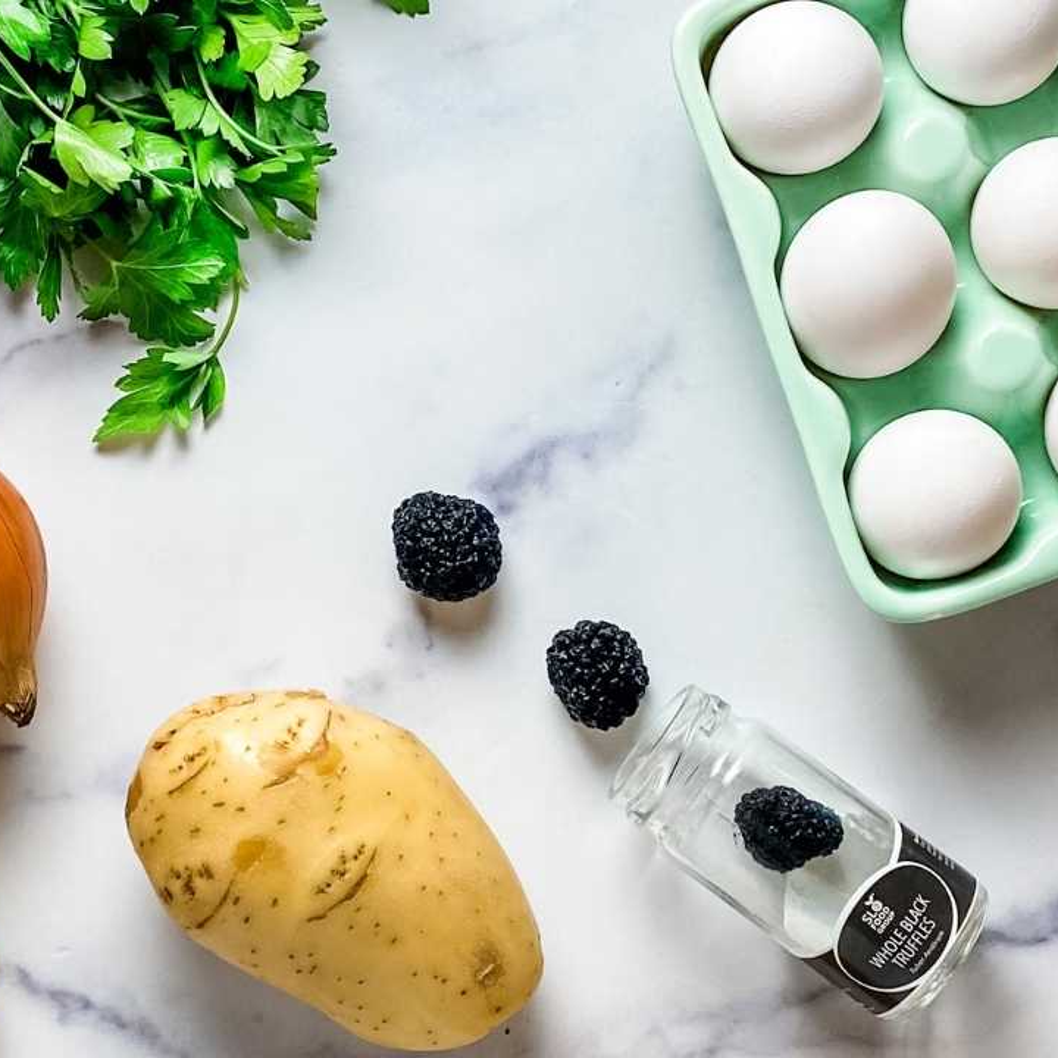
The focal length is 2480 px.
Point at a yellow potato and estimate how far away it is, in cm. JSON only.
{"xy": [334, 869], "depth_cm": 57.5}
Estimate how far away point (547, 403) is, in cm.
63.4
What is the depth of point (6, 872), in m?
0.630
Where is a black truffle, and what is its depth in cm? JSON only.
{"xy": [785, 828], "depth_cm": 58.5}
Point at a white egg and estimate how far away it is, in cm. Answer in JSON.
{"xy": [869, 282], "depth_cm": 57.9}
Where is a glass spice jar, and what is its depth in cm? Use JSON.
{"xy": [828, 898], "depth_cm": 60.6}
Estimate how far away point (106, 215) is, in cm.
61.8
